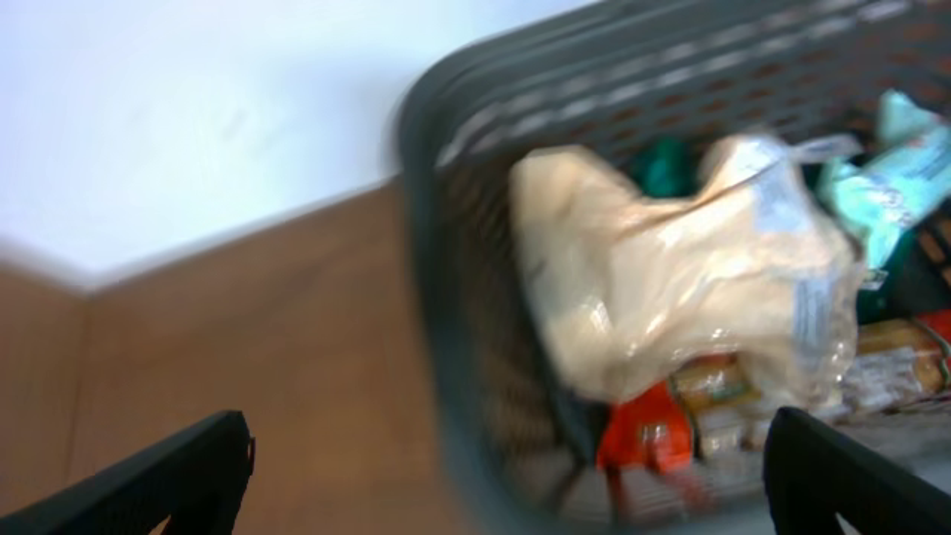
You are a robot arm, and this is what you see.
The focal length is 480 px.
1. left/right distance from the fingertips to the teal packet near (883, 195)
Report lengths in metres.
0.289 to the right
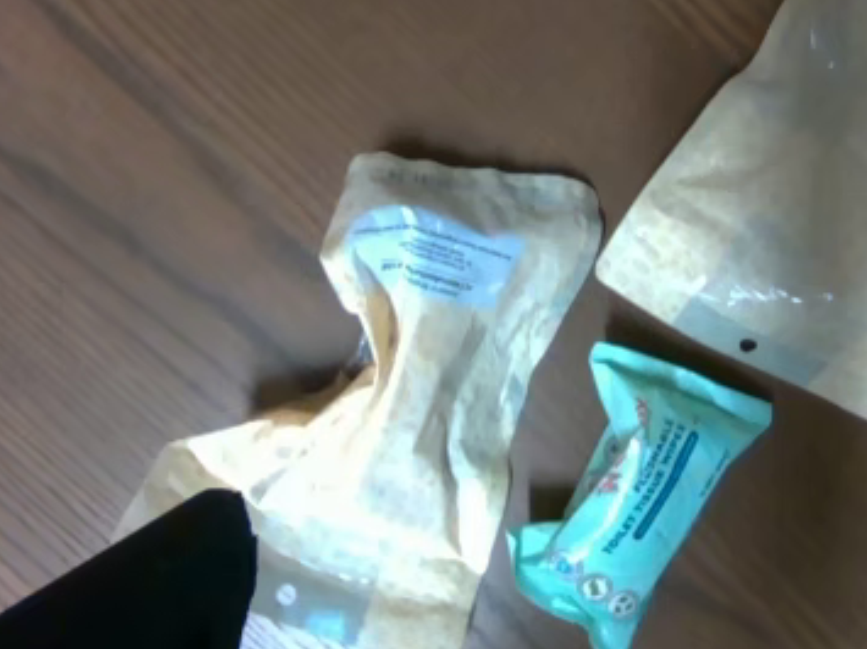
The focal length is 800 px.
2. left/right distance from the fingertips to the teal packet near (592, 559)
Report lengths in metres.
0.022 to the right
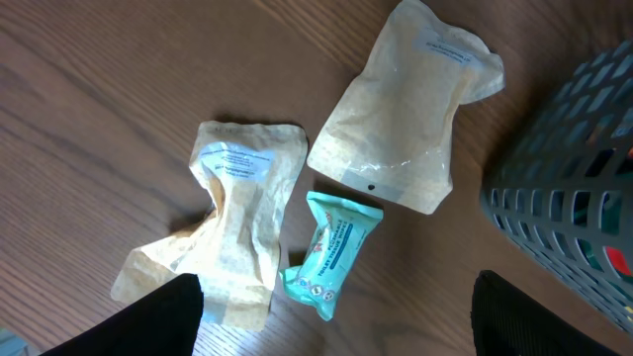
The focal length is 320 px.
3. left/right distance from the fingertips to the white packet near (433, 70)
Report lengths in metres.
0.115 to the right
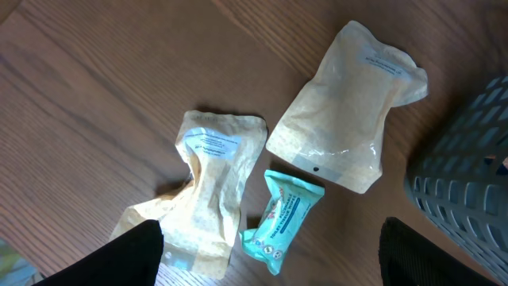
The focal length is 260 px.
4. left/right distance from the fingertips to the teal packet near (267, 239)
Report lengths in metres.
0.015 to the right
